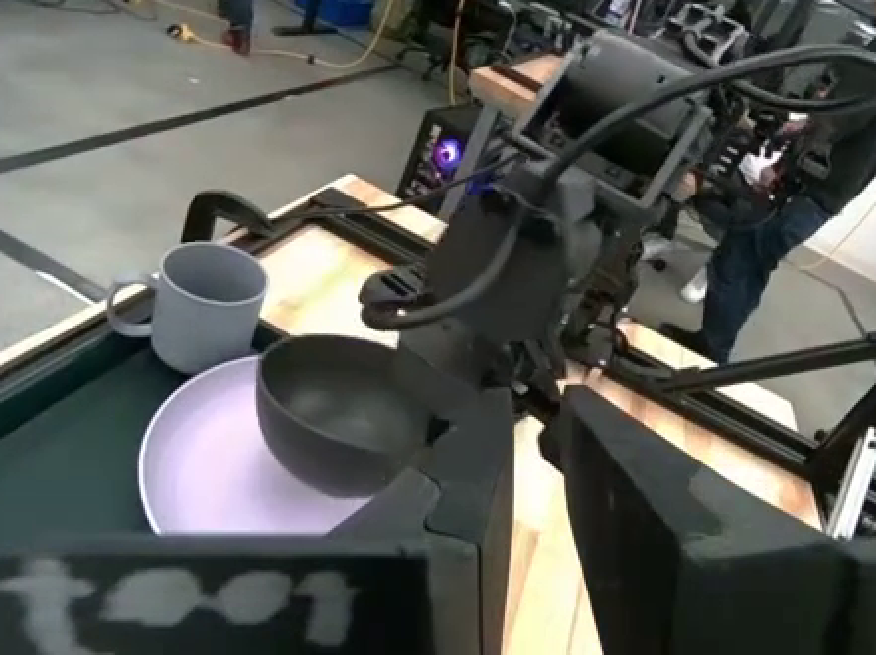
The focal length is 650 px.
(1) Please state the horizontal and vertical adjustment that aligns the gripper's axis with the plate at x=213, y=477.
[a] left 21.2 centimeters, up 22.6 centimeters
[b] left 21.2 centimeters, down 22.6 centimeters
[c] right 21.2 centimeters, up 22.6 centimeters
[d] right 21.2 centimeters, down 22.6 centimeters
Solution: b
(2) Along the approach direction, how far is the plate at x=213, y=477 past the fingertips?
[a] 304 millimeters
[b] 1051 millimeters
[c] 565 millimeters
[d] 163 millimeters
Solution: a
